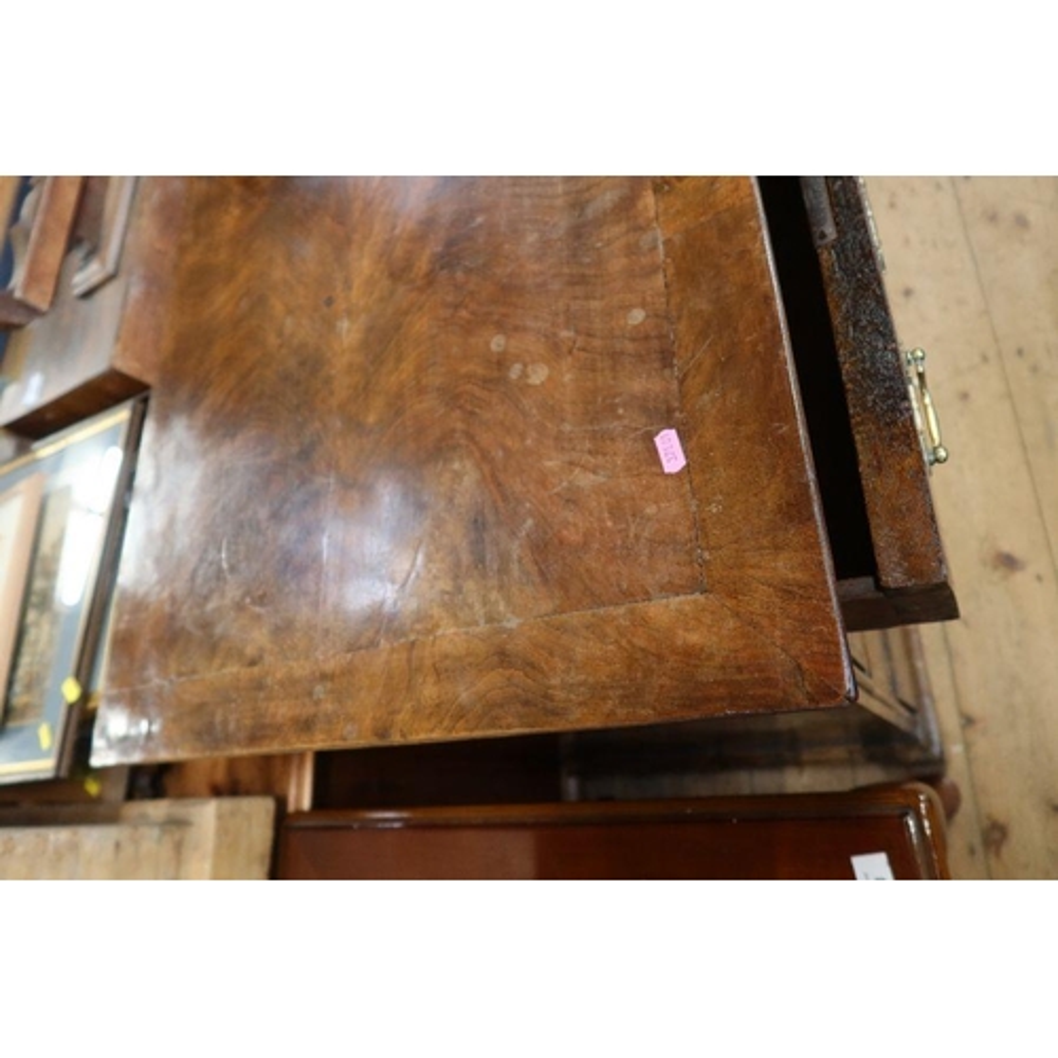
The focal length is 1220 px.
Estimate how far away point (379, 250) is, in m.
1.087
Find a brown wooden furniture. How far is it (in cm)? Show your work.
Location: (627, 836)
Opposite edges: (284, 849), (938, 830)
Size in the image = sqrt((938 - 284)**2 + (849 - 830)**2) = 654 px
Actual size ~ 58.9 cm
Depth = focal length * actual size / size in the image = 1220 * 58.9 / 654 = 109.9 cm
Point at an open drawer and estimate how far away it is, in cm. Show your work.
Location: (858, 405)
Opposite edges: (807, 180), (904, 621)
Size in the image = sqrt((904 - 807)**2 + (621 - 180)**2) = 452 px
Actual size ~ 31.7 cm
Depth = focal length * actual size / size in the image = 1220 * 31.7 / 452 = 85.6 cm
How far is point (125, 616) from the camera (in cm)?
119.3
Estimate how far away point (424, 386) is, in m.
0.984
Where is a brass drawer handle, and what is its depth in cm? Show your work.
Location: (925, 409)
Opposite edges: (913, 350), (936, 462)
Size in the image = sqrt((936 - 913)**2 + (462 - 350)**2) = 114 px
Actual size ~ 8.6 cm
Depth = focal length * actual size / size in the image = 1220 * 8.6 / 114 = 92.0 cm
